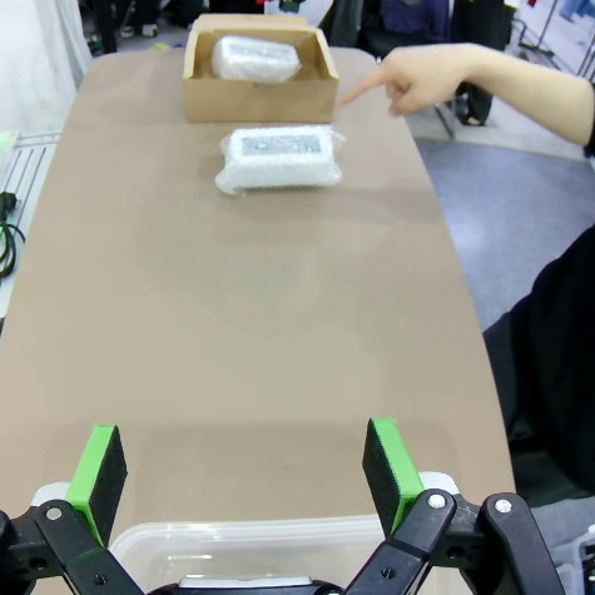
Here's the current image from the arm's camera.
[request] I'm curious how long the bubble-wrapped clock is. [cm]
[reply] 15.1
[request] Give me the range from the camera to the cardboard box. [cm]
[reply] 66.8
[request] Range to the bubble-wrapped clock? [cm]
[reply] 58.9
